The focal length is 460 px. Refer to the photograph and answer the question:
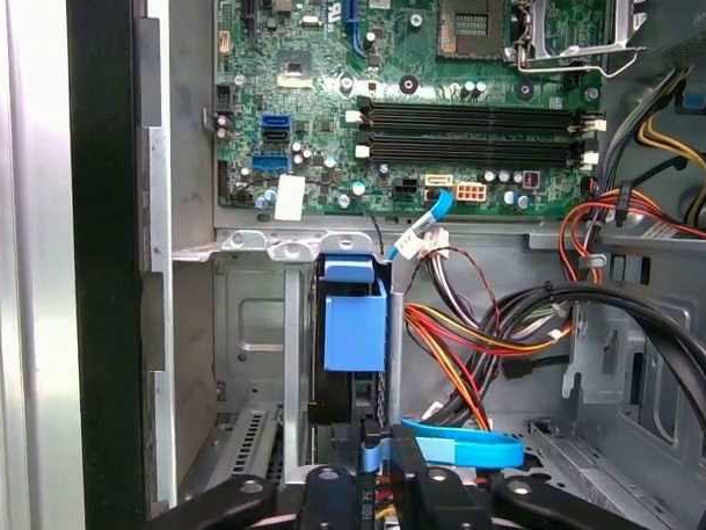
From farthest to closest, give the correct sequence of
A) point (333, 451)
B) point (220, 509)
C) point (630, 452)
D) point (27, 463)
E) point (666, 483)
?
point (27, 463) → point (630, 452) → point (666, 483) → point (333, 451) → point (220, 509)

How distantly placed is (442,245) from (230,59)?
0.584 ft

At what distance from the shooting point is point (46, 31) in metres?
0.291

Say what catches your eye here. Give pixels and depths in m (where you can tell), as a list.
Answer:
- flat blue cable (461, 450)
- small white label (290, 198): 0.235 m
- disk (354, 318): 0.158 m

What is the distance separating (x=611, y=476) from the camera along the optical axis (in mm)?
270

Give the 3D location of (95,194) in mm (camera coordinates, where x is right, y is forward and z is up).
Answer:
(-77, 135, 21)

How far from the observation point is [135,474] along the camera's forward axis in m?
0.142

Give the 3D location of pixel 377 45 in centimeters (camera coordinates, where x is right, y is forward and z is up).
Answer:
(1.5, 28.8, 13.8)

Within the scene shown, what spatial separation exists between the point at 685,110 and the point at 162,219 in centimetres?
34.5

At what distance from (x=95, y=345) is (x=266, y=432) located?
0.517 ft

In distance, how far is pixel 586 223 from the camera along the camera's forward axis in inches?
12.13

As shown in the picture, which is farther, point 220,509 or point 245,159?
point 245,159

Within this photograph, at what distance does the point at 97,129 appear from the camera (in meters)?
0.133

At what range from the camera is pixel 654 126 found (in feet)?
1.024

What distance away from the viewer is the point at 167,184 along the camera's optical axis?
5.59 inches

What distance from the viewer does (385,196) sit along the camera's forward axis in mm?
296

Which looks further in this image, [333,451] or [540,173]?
[540,173]

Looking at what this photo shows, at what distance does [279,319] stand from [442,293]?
0.365ft
